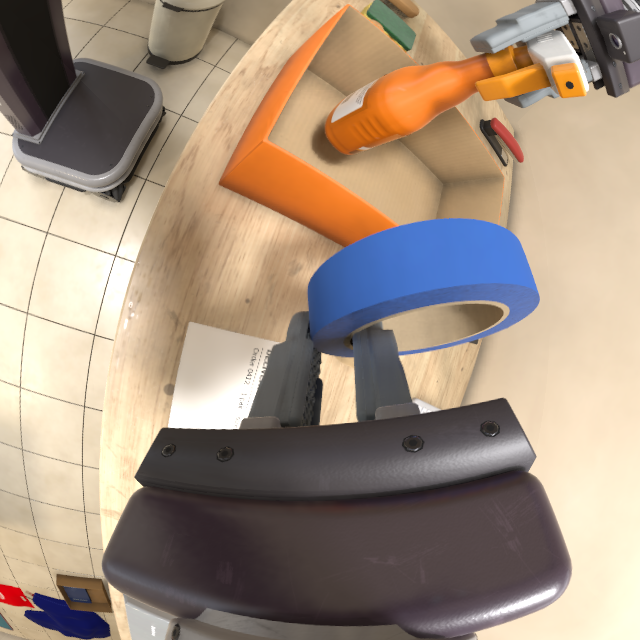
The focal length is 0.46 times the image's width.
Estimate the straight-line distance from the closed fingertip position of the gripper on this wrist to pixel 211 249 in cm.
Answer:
16.8

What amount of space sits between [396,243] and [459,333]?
0.305ft

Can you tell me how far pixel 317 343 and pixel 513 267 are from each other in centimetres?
8.9

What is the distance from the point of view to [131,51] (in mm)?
644

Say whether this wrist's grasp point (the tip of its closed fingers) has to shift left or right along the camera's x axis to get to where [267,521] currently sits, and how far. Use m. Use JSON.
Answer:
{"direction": "left", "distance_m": 0.019}

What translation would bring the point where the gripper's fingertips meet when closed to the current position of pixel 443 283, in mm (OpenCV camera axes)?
(28, -16, -70)

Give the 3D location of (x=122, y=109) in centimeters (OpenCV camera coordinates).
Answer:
(-58.5, -62.4, 56.6)

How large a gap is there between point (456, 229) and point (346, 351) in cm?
9.0

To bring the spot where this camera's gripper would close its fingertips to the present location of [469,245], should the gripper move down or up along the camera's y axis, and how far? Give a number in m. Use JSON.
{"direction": "up", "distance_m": 0.030}

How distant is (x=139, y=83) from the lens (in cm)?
56.4

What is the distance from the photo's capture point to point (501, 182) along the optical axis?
0.331m

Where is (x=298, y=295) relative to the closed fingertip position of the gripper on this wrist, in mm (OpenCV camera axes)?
(-33, -32, 164)

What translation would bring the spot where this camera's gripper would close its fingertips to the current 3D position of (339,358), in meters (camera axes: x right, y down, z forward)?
(0.014, 0.041, 0.198)

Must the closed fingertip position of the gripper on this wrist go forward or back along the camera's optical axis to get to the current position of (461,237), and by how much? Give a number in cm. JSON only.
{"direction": "back", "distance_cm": 6.7}

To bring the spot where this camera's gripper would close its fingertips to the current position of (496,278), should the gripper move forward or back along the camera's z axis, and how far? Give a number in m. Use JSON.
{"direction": "back", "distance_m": 0.071}

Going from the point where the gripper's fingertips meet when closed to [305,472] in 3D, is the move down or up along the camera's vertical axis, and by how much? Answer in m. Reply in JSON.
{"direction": "down", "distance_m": 0.026}

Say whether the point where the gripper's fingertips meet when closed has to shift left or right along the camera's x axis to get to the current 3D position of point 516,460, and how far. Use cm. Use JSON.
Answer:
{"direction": "right", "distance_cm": 3.0}

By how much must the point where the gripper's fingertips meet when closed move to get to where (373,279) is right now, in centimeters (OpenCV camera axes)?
(0.8, -1.9, -6.0)

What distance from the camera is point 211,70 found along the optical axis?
85.7cm

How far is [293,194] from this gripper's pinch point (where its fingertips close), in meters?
0.134
